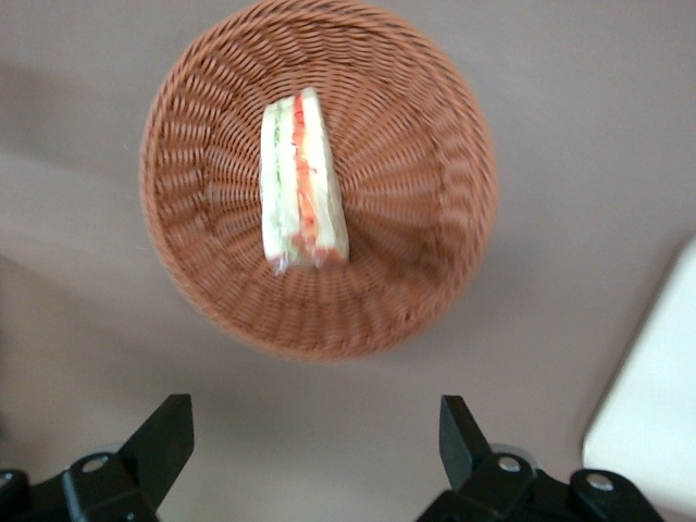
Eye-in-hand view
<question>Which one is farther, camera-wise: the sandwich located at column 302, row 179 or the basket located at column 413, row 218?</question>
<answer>the basket</answer>
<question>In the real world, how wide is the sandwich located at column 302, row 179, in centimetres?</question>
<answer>about 5.6 centimeters</answer>
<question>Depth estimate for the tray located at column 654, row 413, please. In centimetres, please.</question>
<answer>about 41.2 centimeters</answer>
